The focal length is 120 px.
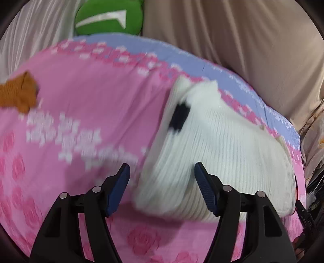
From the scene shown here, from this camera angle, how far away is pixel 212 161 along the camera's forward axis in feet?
0.47

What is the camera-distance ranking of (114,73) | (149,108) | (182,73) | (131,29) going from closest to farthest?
(149,108)
(114,73)
(182,73)
(131,29)

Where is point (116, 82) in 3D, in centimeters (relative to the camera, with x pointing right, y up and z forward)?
(-8.9, 9.9, 22.2)

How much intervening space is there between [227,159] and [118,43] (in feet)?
1.53

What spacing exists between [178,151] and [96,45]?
441 mm

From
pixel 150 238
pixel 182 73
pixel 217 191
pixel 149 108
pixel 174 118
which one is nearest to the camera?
pixel 217 191

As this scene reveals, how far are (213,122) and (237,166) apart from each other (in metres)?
0.08

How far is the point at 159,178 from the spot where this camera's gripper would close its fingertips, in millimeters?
17

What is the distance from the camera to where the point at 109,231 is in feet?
0.30

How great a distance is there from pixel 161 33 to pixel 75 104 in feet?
1.82

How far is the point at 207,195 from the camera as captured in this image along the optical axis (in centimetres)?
8.1

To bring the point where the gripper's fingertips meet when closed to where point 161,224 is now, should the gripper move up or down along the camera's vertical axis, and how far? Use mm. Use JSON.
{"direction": "down", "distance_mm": 71}

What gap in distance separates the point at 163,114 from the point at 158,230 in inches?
6.78

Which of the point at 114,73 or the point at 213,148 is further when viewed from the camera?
the point at 114,73

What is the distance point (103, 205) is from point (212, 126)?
0.570ft

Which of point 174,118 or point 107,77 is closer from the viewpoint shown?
point 174,118

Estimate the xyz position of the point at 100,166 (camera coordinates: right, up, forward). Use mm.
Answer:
(-71, -40, 130)

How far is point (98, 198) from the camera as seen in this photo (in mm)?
65

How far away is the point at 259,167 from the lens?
0.16m

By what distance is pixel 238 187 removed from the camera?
0.13m

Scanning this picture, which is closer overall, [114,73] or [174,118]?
[174,118]

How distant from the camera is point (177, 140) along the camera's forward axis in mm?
142

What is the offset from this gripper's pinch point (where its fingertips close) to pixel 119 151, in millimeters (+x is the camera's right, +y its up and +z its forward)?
(-52, 10, 18)

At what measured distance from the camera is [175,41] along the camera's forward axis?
1.651 ft

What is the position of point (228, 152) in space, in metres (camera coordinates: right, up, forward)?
(0.098, -0.030, 0.162)

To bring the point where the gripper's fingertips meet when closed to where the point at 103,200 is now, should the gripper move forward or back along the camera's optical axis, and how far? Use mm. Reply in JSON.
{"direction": "back", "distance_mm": 64}

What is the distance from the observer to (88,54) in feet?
0.87
